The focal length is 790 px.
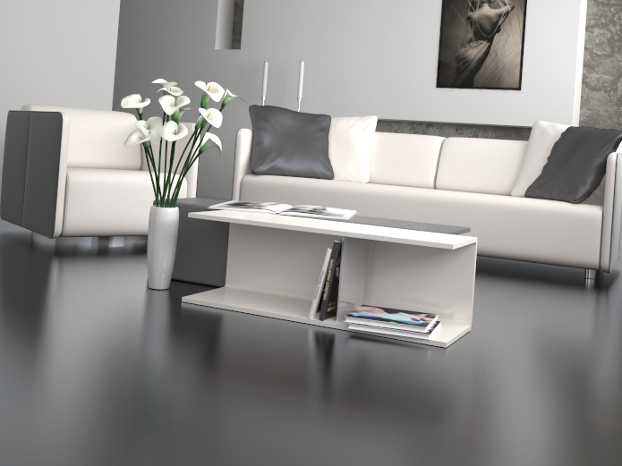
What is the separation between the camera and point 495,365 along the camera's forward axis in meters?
2.27

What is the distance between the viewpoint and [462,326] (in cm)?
268

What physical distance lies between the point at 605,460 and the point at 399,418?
1.41ft

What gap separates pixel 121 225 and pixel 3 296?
1.30m

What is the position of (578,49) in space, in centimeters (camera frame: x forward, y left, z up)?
(620, -217, 148)

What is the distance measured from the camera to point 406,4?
684 centimetres

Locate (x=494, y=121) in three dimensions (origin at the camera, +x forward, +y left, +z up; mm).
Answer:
(6535, -1548, 939)

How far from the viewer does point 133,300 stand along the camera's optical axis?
2.83 meters

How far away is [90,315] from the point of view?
8.41ft

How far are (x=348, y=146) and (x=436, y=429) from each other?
348 centimetres

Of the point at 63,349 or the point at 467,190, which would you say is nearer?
the point at 63,349

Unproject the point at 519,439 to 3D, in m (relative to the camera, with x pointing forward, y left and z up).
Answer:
(1.70, -0.44, -0.43)

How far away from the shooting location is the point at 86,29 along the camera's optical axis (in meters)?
6.30

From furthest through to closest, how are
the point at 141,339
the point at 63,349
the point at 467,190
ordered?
the point at 467,190
the point at 141,339
the point at 63,349

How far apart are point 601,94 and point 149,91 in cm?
454

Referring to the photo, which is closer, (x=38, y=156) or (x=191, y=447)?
(x=191, y=447)

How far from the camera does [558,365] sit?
7.60ft

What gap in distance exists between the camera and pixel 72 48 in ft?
20.4

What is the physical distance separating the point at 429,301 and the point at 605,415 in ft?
3.01

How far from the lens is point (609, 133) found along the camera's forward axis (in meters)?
4.07

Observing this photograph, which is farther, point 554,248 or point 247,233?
point 554,248

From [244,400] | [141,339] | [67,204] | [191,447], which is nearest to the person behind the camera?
[191,447]

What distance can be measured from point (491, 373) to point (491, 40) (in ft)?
15.9
